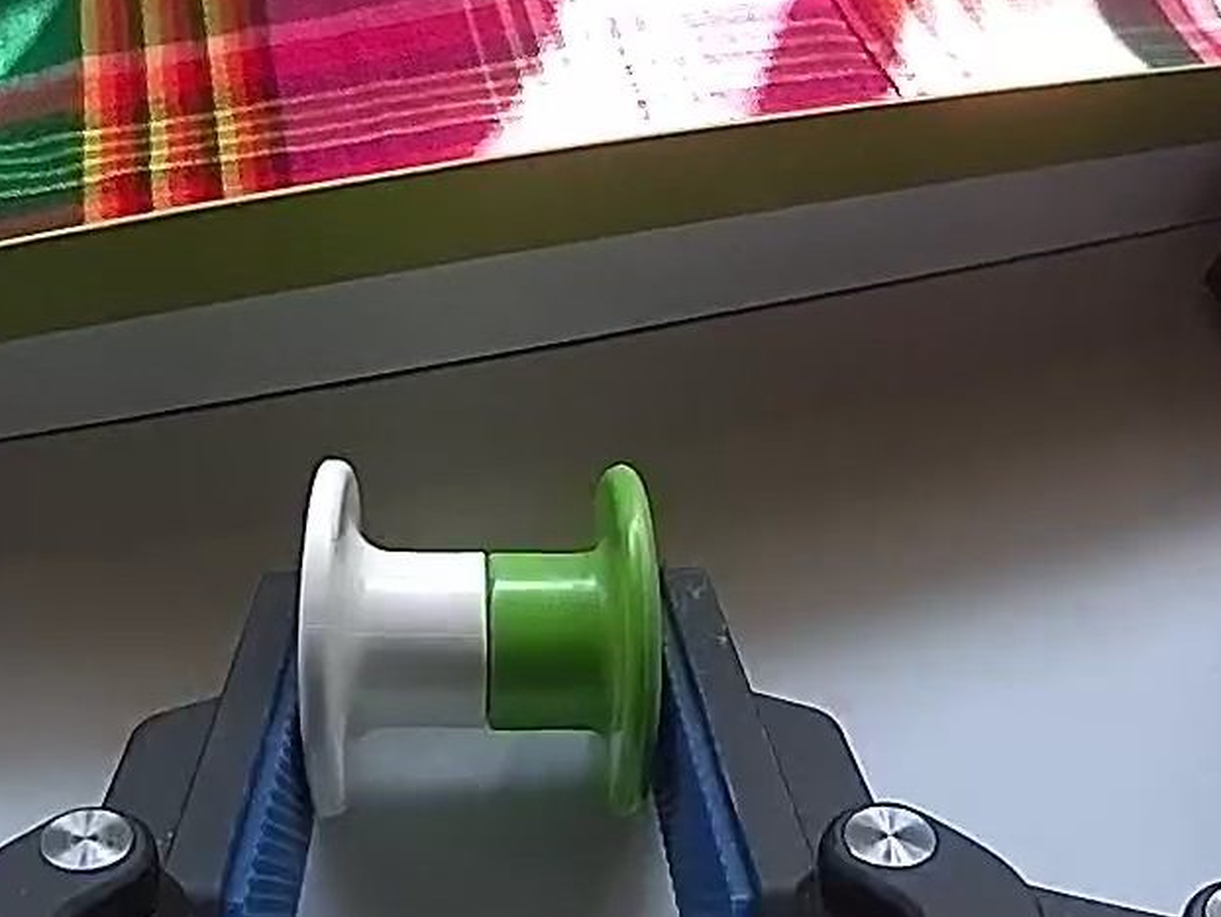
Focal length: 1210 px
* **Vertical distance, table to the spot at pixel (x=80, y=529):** 0.000 metres
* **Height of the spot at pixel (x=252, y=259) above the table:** 0.027 metres
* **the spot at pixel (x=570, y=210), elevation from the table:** 0.027 metres
